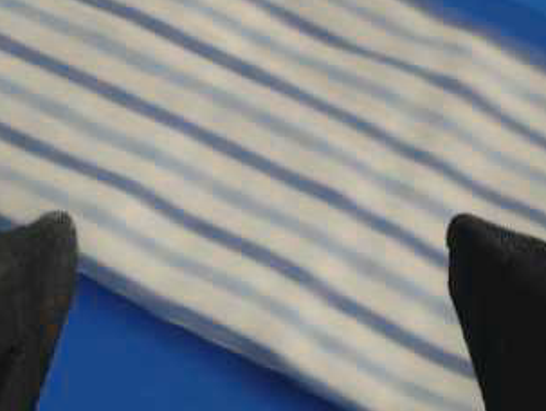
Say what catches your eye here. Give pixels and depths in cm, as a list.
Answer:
- striped towel [273, 166]: 31.7 cm

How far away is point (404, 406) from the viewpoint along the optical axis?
0.29 m

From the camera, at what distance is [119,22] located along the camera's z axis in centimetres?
33.0

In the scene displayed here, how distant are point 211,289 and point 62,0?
9.8cm

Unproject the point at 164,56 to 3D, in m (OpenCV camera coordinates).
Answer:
(-0.031, -0.043, 0.328)

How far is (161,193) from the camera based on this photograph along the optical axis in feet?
1.01

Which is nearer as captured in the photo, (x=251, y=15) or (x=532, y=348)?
(x=532, y=348)

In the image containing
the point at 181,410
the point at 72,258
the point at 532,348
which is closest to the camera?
the point at 532,348

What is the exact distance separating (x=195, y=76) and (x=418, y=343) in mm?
98

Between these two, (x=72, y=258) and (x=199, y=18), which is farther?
(x=199, y=18)

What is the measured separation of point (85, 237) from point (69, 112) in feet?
0.12

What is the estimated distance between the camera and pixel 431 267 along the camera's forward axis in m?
0.31

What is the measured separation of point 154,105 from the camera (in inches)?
12.58

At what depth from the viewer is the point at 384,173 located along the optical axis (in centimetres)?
32.3

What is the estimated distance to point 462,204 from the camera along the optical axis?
0.32 meters

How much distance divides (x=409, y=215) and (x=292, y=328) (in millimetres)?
49

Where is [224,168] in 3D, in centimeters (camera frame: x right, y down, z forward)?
(-1.3, -1.0, 31.4)

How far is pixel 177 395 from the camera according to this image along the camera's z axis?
282mm
